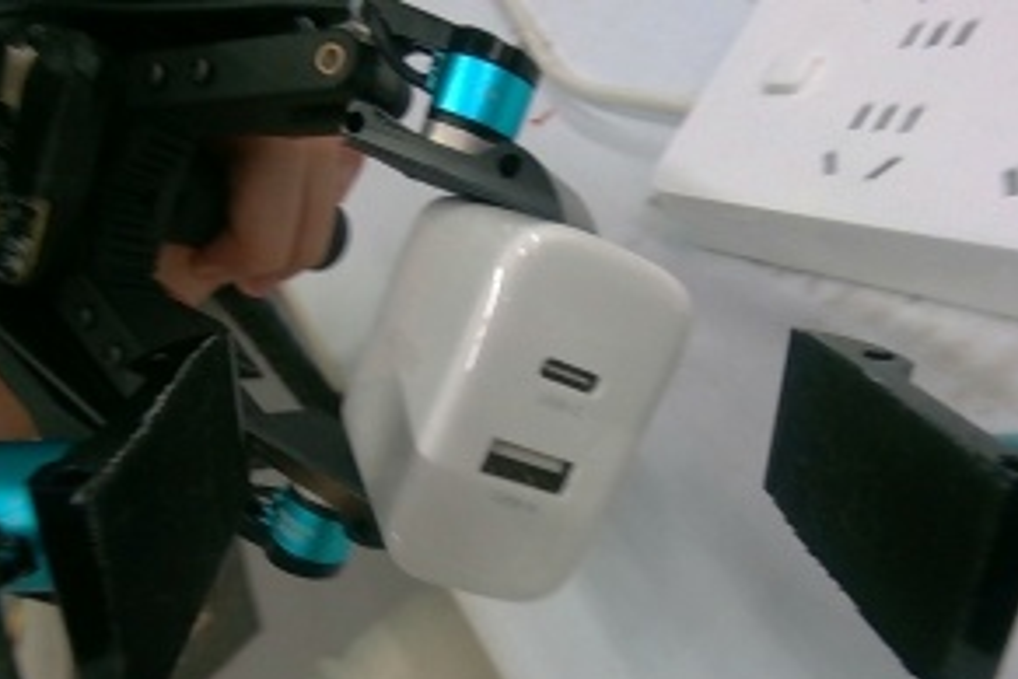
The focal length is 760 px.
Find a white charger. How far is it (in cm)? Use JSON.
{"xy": [533, 323], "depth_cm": 9.0}
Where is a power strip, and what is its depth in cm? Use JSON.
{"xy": [928, 148], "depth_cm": 17.7}
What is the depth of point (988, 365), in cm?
17.6
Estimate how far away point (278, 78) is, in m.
0.124
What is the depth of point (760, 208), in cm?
20.1
